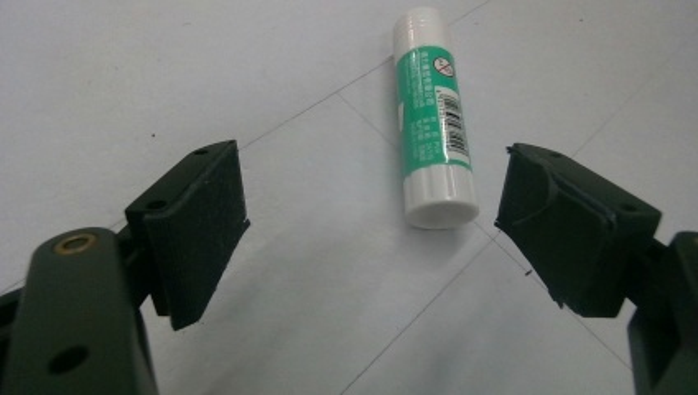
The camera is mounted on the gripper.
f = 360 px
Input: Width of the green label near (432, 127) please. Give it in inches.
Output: About 0.9 in
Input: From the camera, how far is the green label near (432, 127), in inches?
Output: About 5.0 in
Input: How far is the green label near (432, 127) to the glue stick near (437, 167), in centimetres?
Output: About 1.7 cm
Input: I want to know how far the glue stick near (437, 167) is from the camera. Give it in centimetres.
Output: About 12.1 cm
